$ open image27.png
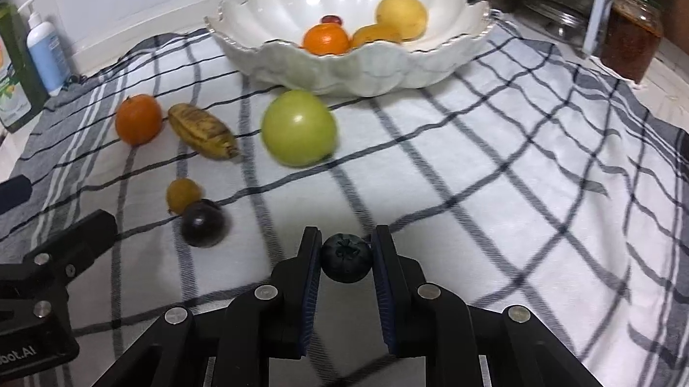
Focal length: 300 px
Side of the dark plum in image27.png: left.
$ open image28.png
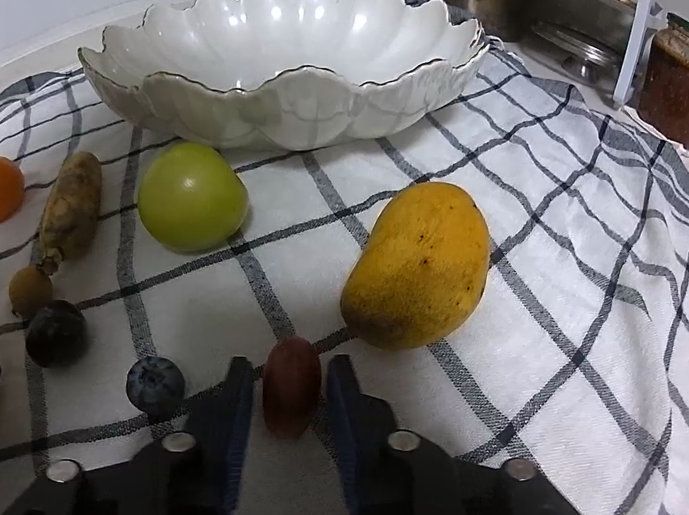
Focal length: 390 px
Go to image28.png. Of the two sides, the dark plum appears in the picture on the left.
